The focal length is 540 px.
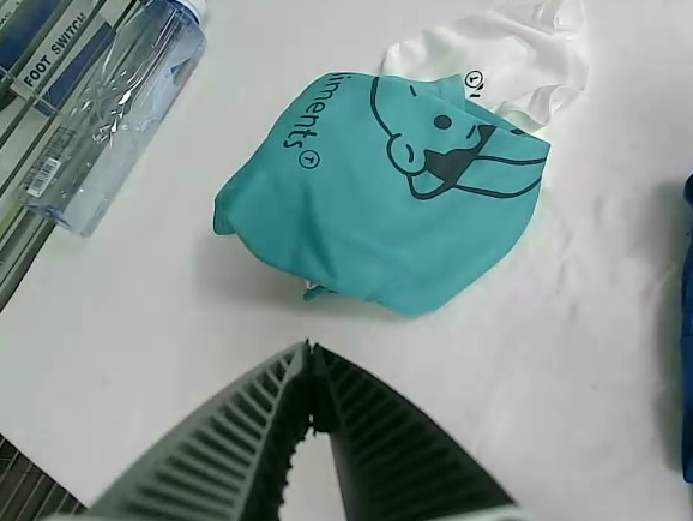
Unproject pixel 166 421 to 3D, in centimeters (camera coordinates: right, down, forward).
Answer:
(-11.7, 10.5, 35.2)

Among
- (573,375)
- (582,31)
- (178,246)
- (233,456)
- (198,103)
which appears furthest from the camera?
(198,103)

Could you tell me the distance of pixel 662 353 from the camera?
264 millimetres

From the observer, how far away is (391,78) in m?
0.335

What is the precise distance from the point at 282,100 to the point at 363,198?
17.2cm

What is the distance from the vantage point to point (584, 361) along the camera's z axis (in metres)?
0.275

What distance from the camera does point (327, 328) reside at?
1.104 ft

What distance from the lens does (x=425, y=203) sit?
307mm

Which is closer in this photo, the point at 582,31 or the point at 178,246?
the point at 582,31

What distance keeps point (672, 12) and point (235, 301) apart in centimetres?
33.5

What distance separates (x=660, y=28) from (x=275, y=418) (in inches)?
14.12

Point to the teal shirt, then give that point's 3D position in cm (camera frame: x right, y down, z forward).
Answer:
(378, 198), at (1.8, -3.5, 30.6)

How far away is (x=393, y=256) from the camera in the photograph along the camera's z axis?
30.7 cm

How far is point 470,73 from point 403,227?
0.426 ft

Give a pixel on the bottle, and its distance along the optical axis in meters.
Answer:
(115,102), 0.457 meters

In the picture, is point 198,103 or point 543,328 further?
point 198,103

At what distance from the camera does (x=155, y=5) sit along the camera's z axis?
464mm

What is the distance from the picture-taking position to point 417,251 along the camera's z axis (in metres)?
0.307

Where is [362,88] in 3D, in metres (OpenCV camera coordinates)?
(0.010, -0.105, 0.331)
